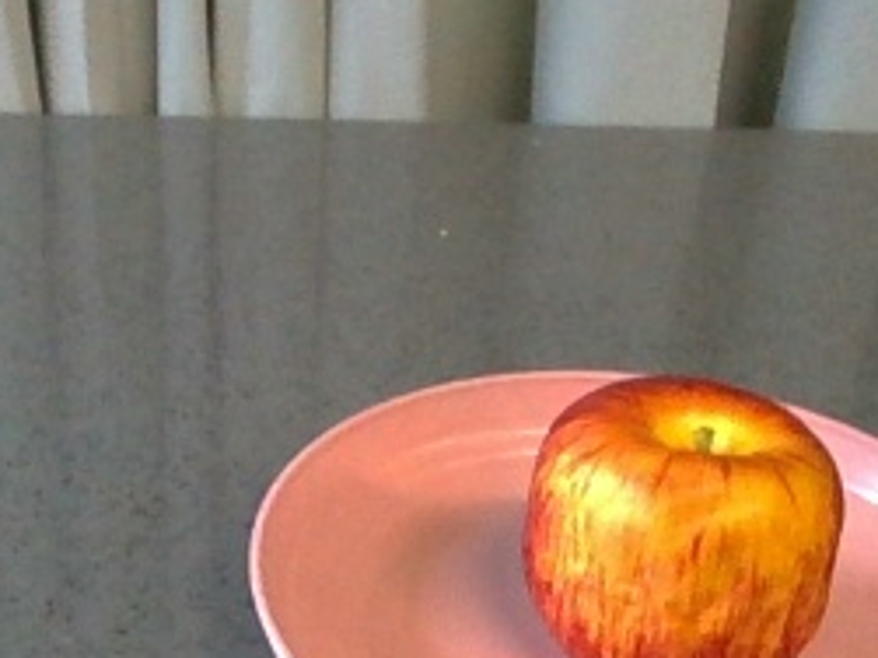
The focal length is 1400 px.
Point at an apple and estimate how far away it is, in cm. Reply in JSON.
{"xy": [683, 512], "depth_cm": 29.0}
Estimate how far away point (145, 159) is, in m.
0.674
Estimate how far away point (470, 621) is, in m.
0.351
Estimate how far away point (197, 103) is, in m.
0.731
